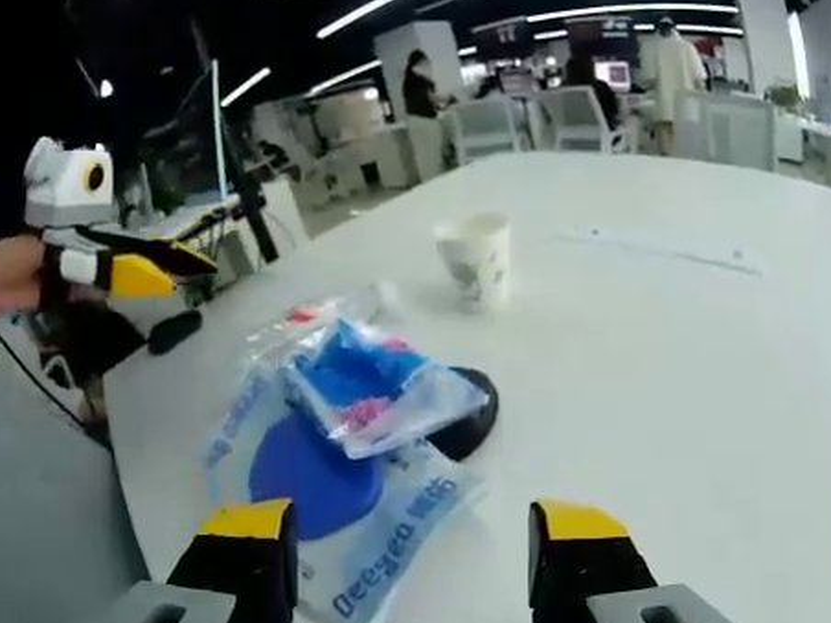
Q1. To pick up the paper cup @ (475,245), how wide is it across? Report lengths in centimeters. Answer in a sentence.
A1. I'd put it at 6.0cm.

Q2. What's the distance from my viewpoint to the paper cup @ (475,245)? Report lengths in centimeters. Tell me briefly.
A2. 33.3cm.

